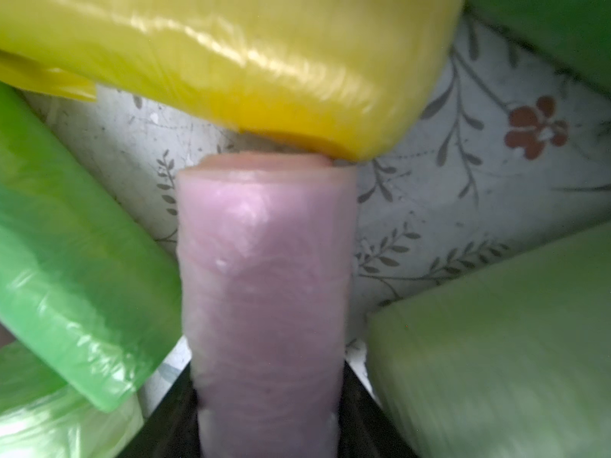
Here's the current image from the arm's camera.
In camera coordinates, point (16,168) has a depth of 6.0 centimeters.
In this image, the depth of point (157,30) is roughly 4.5 centimeters.
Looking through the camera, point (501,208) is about 10.3 centimeters away.
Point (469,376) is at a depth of 7.1 centimeters.
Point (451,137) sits 9.6 centimeters from the camera.
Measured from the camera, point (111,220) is 7.4 centimeters away.
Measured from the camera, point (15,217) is 5.7 centimeters away.
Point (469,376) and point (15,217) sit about 12.2 centimeters from each other.
